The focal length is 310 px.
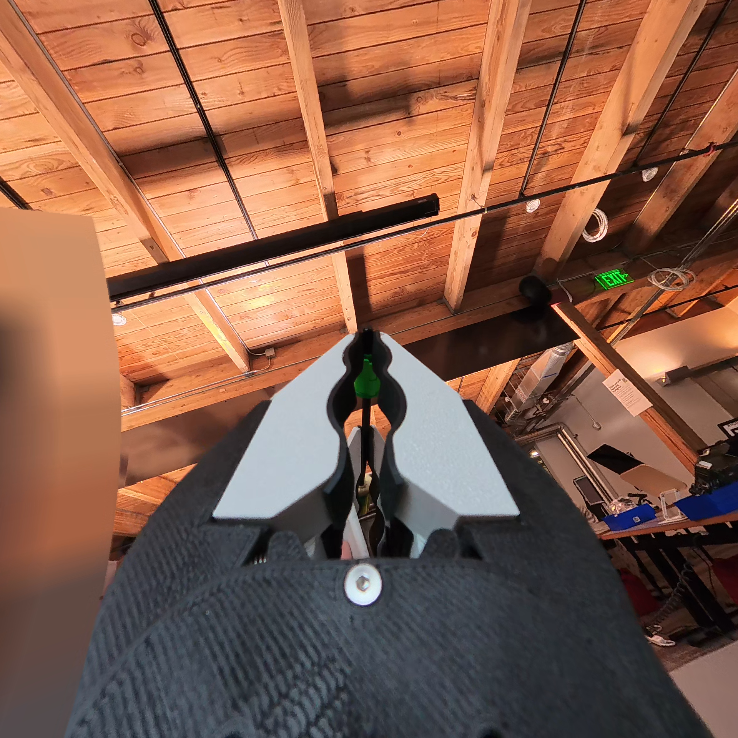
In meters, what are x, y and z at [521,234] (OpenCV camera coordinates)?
(1.672, -1.477, 3.405)

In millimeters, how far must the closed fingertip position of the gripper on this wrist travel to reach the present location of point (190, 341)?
3528

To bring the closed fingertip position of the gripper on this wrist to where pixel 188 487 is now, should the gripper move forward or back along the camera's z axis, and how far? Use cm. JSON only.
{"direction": "back", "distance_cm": 8.3}

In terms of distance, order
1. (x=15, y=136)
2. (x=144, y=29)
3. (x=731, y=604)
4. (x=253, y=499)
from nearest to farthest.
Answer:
1. (x=253, y=499)
2. (x=144, y=29)
3. (x=15, y=136)
4. (x=731, y=604)

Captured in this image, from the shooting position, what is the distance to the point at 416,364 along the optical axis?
113mm

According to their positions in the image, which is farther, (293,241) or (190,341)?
(190,341)

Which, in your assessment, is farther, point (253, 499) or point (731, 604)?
point (731, 604)

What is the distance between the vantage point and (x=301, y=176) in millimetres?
2278

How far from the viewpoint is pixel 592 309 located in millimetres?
4587

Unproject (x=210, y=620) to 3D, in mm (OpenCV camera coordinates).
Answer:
(-24, 38, 46)

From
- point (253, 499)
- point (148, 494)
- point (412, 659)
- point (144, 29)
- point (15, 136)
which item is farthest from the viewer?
point (148, 494)

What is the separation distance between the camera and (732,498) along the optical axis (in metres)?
1.567

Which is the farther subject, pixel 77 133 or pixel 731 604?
pixel 731 604

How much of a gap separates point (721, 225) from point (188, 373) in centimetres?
604.8

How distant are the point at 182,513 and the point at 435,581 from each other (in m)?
0.052

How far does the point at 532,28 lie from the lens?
6.578ft

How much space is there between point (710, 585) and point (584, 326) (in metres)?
2.531

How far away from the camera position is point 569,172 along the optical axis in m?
2.957

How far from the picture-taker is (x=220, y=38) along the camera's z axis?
5.375 feet

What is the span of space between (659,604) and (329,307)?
427.1 cm

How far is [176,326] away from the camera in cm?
296.4

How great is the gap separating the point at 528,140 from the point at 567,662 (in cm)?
346.1

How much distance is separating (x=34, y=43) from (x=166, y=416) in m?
2.788

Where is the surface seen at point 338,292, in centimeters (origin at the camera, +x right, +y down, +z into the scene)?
(-32.3, -80.7, 327.6)

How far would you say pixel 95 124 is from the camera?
175.4cm

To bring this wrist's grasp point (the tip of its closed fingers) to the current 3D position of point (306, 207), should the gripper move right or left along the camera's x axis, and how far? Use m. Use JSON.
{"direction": "left", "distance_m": 0.496}

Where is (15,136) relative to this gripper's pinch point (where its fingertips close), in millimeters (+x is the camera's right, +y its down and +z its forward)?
(-1943, -1266, 1548)
